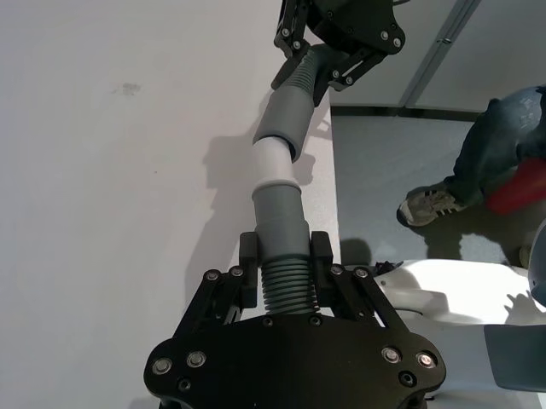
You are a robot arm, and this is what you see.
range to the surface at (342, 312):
6 in
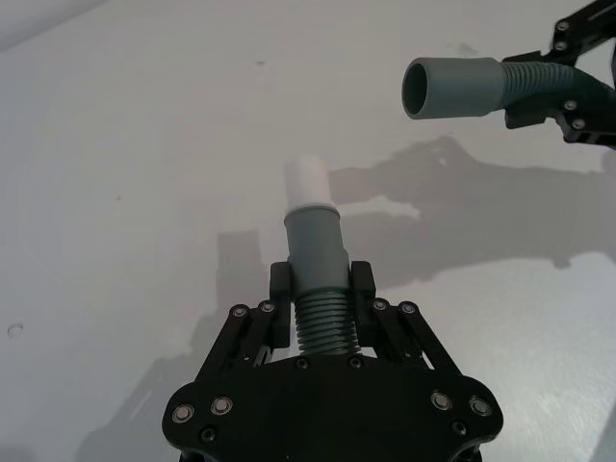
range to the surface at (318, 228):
7 in
